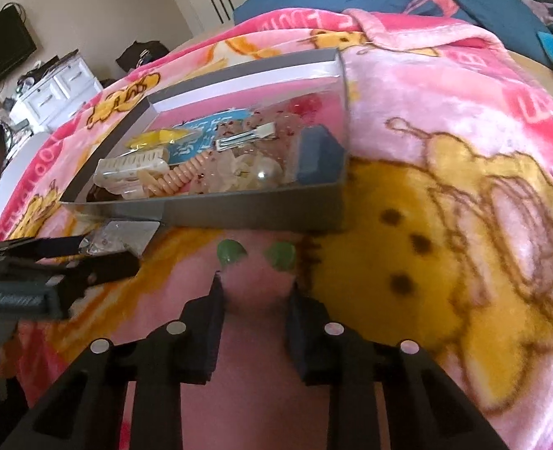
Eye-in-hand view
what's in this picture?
a black gripper is holding a small pinkish thing with green bits on top, in front of an open grey box of small items on a pink and yellow blanket.
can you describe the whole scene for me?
an open grey box full of little odds and ends sits on a soft pink blanket with a big yellow pattern. black gripper fingers reach in from the bottom around a pinkish object with two green bits. a white piece of furniture with dark things on top is in the background on the left.
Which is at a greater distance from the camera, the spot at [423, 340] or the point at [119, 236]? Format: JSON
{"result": "point at [119, 236]"}
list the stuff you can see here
a patterned blanket, an open grey box with a silver clip, a peach spiral and other small items, a pinkish object with green bits, black gripper fingers and some white furniture.
